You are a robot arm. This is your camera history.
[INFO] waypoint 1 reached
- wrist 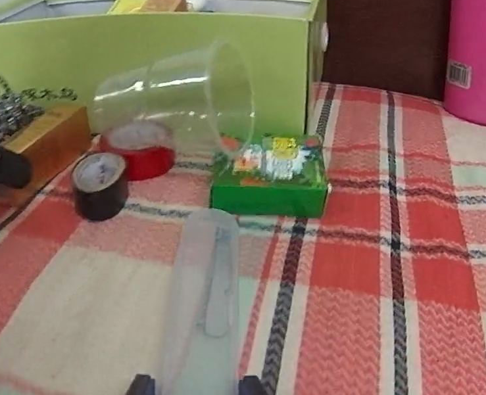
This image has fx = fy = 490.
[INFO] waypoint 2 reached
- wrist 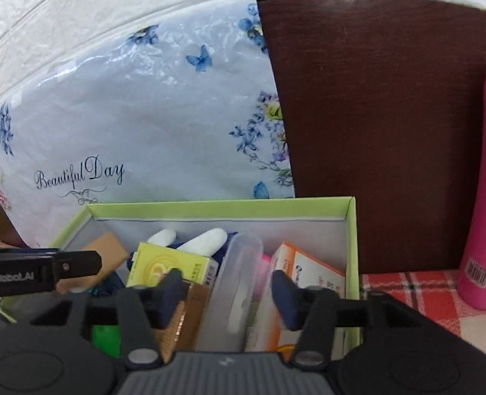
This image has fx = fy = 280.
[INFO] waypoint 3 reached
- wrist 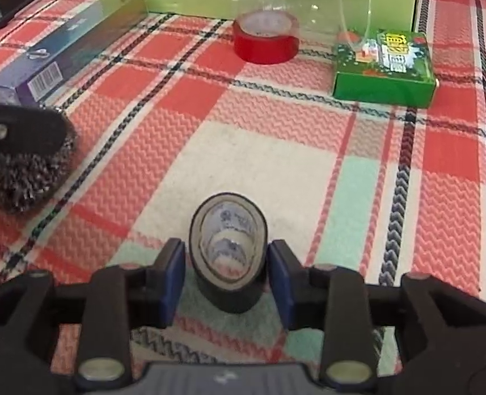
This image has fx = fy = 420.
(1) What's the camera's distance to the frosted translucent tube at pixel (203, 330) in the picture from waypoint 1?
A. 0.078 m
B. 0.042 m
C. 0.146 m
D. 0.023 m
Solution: C
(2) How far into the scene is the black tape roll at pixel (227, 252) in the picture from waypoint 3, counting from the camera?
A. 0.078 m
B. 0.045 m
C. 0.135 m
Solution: C
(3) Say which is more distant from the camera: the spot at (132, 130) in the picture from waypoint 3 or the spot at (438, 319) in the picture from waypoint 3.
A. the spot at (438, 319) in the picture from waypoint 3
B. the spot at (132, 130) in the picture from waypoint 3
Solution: B
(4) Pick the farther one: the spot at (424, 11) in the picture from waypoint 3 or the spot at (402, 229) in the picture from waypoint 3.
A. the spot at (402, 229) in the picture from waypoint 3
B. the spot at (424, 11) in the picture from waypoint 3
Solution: B
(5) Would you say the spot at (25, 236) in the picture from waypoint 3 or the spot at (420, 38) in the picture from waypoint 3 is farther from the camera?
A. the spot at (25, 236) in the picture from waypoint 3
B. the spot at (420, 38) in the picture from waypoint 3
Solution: B
